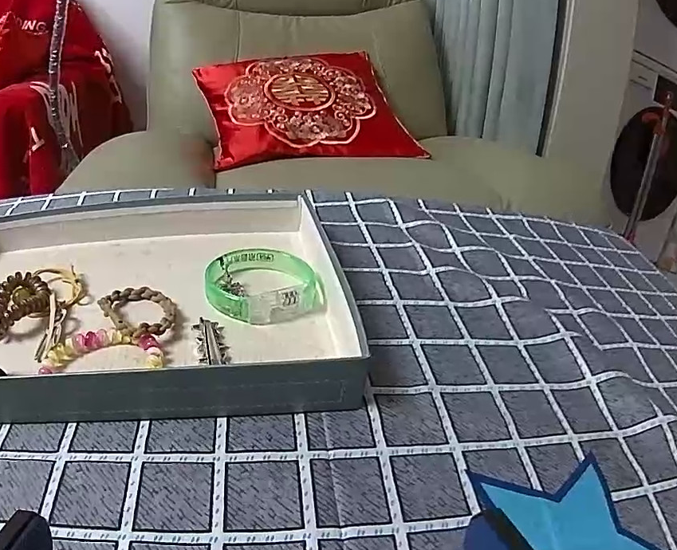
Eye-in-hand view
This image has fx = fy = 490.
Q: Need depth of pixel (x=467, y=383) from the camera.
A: Around 11.0 inches
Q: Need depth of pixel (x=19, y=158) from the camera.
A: Around 30.1 inches
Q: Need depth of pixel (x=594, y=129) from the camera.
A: Around 48.1 inches
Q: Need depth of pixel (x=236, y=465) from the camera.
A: Around 8.2 inches
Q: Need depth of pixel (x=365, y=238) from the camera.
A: Around 16.8 inches
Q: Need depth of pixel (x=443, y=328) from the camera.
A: Around 12.8 inches
